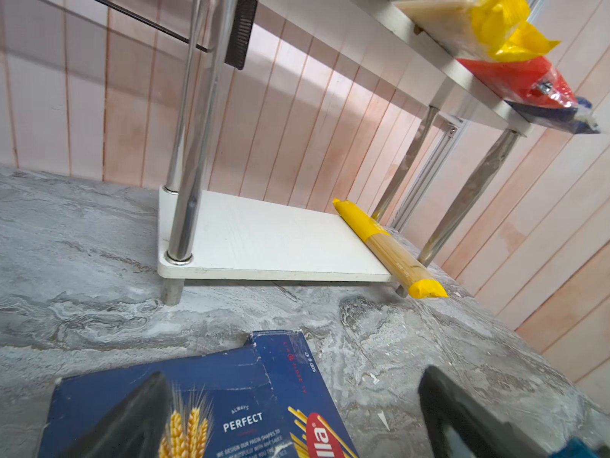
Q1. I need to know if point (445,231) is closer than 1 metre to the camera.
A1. Yes

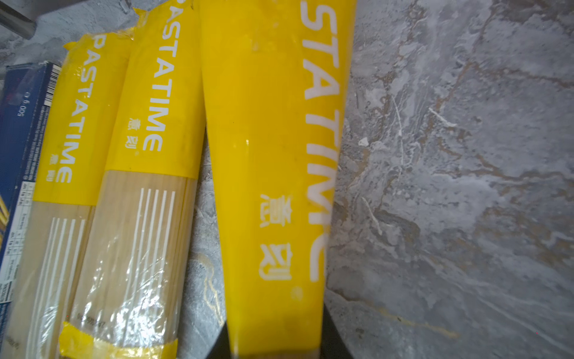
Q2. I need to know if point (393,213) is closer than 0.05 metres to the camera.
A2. No

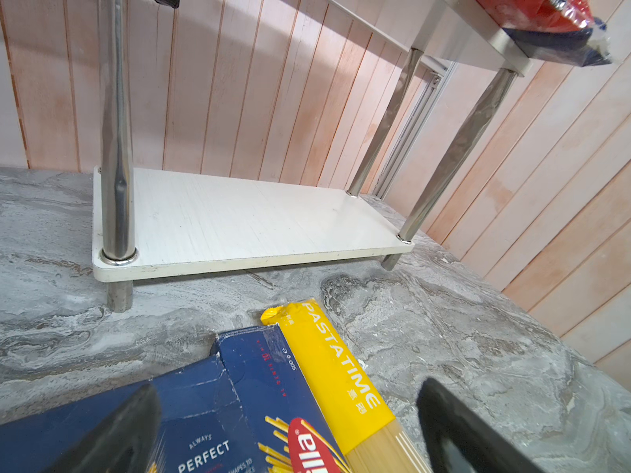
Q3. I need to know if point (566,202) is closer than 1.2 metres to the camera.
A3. Yes

